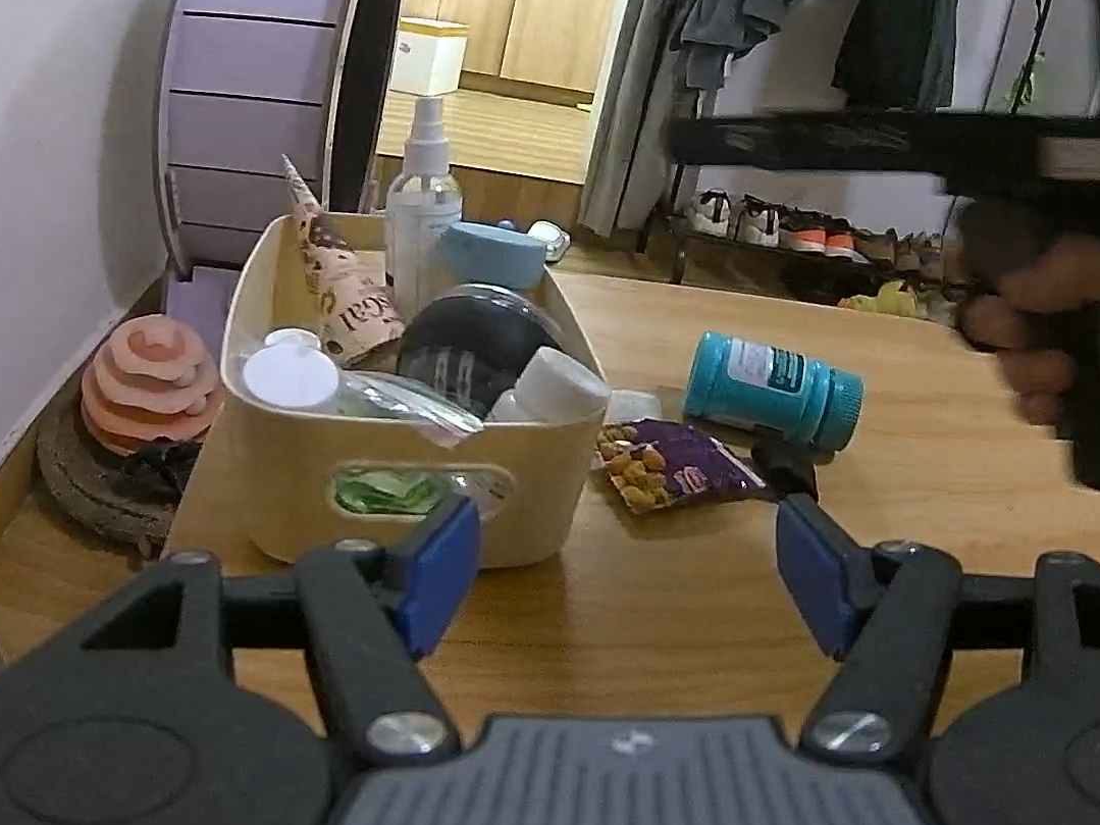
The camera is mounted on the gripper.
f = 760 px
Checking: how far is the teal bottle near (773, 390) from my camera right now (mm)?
Maybe 389 mm.
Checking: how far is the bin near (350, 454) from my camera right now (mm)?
Maybe 222 mm.
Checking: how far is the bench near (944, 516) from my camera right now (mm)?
Maybe 375 mm.
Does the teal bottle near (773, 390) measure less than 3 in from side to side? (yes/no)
Yes.
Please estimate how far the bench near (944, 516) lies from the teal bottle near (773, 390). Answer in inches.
4.6 in or so.
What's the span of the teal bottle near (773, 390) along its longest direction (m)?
About 0.095 m.
